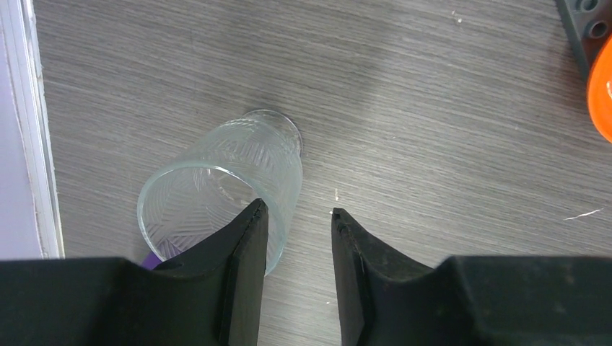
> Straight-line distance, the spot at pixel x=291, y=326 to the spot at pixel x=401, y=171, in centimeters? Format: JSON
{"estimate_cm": 20.1}
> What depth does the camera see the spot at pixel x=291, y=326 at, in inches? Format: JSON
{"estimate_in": 12.7}
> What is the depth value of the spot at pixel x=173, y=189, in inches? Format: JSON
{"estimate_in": 6.0}
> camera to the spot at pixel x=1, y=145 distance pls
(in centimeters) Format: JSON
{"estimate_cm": 29.3}
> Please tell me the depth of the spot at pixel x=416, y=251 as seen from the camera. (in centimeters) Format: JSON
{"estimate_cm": 26.5}
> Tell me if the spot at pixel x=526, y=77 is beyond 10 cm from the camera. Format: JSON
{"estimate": true}
